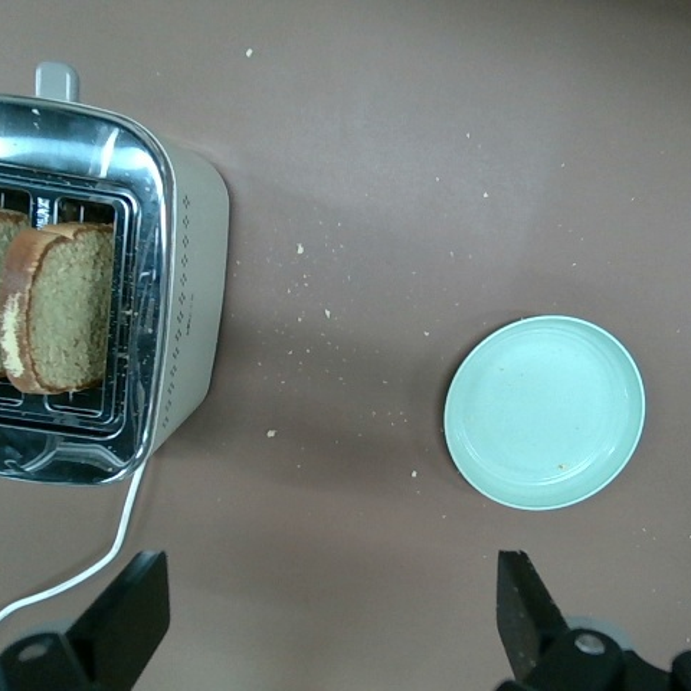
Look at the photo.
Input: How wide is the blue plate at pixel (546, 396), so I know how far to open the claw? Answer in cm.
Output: That'd be about 20.0 cm.
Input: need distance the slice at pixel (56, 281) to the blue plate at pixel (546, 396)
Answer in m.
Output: Close to 0.439 m.
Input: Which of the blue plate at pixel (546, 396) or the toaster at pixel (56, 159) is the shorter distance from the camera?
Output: The toaster is closer.
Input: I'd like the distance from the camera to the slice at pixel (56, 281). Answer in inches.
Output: Its depth is about 12.8 in.
